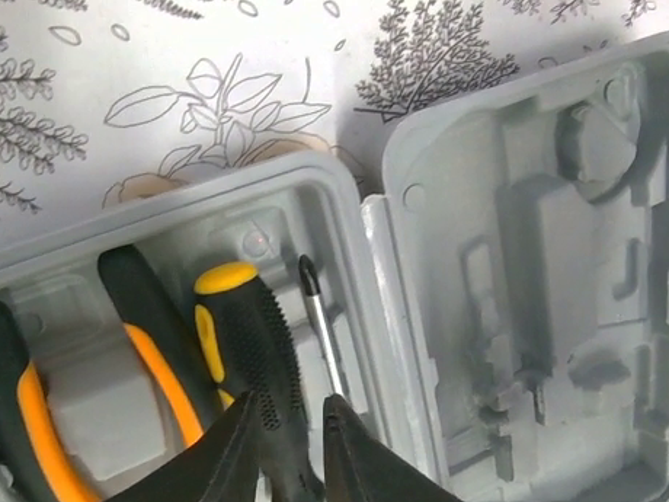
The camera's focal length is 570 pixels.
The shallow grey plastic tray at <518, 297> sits 11 cm from the gripper's fingertips.
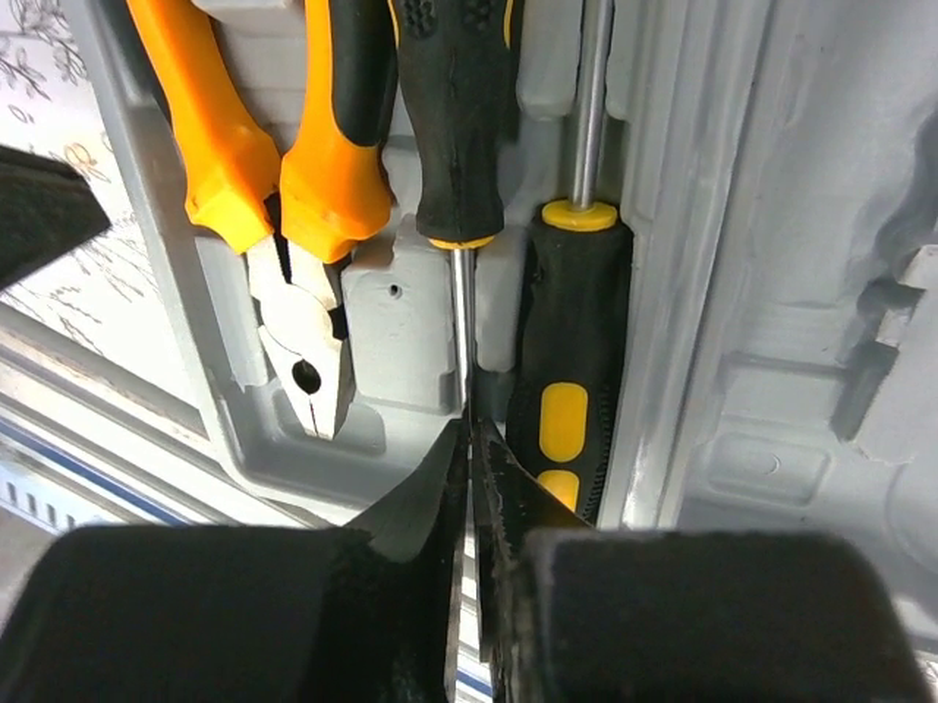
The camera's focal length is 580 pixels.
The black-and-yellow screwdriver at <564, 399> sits 4 cm from the gripper's fingertips.
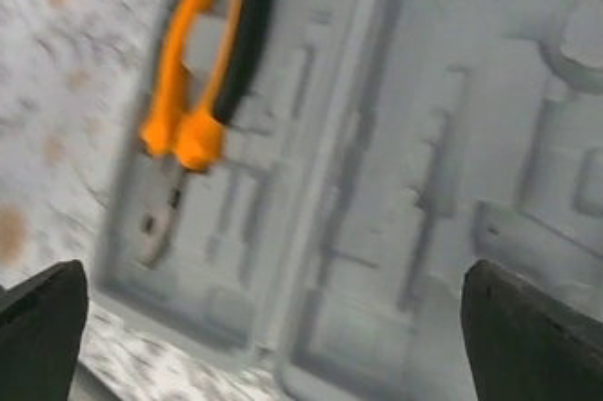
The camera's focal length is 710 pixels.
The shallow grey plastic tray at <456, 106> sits 16 cm from the gripper's fingertips.
